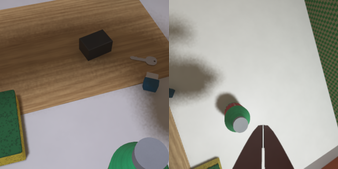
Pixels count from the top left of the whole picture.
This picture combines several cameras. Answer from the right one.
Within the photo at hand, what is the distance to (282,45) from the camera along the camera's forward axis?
0.443 metres

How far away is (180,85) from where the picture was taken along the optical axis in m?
0.340

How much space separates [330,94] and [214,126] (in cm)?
52.8

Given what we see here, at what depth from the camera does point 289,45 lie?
452mm

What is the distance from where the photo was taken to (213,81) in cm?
36.4

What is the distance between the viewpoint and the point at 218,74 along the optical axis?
0.370 metres

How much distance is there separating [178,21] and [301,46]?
0.474m

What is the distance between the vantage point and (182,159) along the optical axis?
0.327 meters

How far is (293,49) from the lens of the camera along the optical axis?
456mm

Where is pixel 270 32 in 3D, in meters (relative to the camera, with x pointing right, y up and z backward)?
(0.074, 0.218, -0.433)

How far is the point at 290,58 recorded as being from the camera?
1.472 ft

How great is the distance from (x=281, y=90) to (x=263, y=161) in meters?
0.272

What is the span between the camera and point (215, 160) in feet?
1.099

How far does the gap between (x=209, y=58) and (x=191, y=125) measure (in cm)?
21.8

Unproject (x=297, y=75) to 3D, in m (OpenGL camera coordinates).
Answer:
(0.197, 0.041, -0.453)

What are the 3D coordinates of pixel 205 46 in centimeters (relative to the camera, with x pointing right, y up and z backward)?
(-15.9, 12.6, -36.5)

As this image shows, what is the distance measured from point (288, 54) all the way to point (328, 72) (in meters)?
0.214
